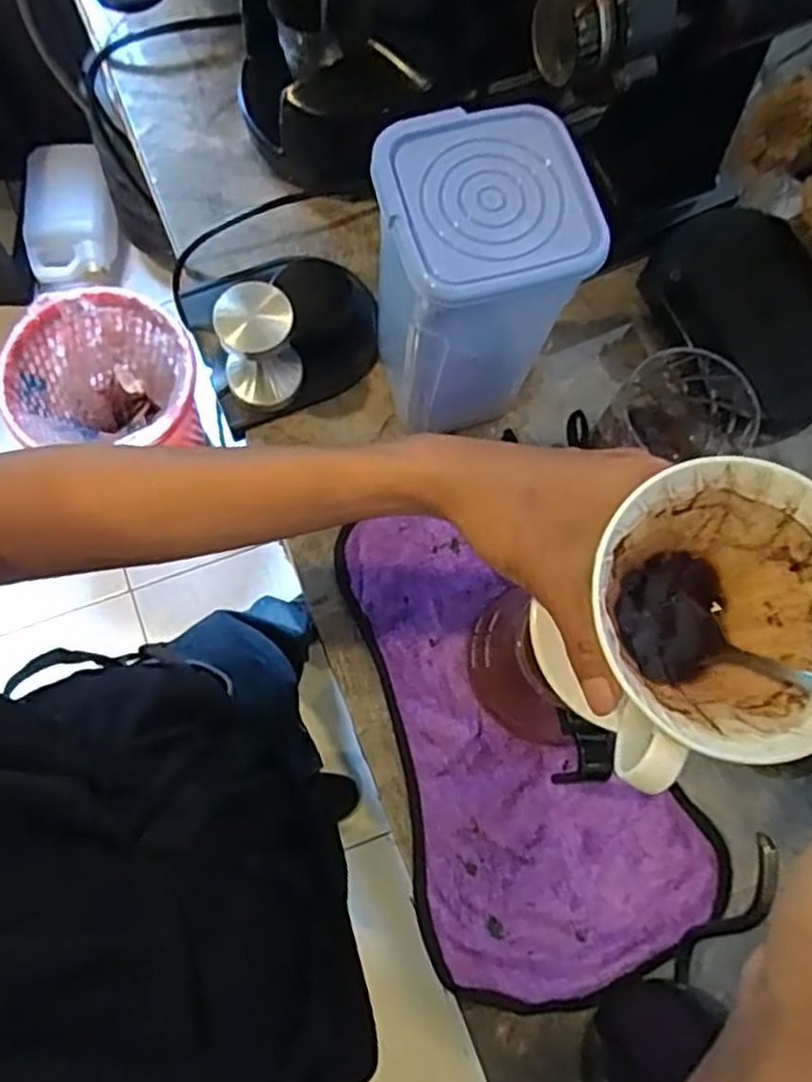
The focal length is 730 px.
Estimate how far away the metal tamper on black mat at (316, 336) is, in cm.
52.4
